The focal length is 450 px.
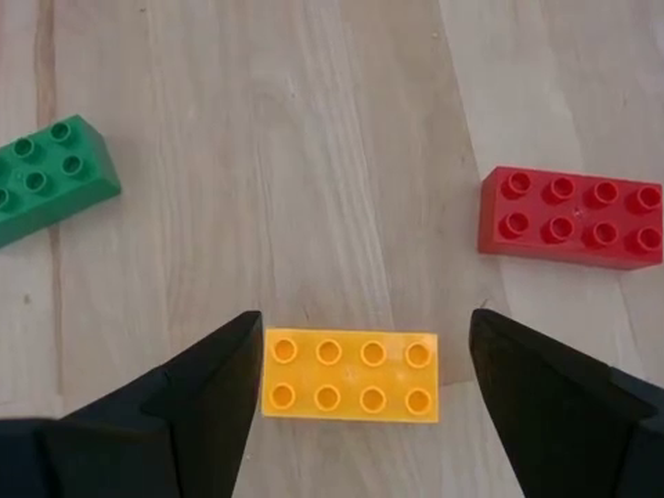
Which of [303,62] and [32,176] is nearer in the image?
[32,176]

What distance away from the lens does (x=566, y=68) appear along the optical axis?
206 millimetres

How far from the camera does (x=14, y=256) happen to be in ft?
0.623

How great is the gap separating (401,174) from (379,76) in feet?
0.159

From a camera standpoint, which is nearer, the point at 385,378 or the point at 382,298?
the point at 385,378

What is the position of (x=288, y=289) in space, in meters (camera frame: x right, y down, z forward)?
(-0.018, 0.017, 0.186)

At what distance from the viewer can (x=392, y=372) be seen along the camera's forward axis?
0.522 feet

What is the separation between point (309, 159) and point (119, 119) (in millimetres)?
90

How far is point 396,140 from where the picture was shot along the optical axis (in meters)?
0.199

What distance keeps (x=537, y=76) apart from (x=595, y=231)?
0.260ft

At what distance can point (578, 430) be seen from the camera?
2.67 inches

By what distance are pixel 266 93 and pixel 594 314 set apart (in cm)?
16.9

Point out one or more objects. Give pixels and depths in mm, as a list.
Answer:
- orange block (352, 374): 158 mm

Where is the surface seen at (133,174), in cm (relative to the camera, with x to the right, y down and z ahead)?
(-8.9, -3.3, 19.7)

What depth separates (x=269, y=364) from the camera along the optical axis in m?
0.159

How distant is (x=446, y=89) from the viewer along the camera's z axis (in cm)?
20.4

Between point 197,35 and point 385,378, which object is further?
point 197,35

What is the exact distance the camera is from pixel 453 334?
182 mm
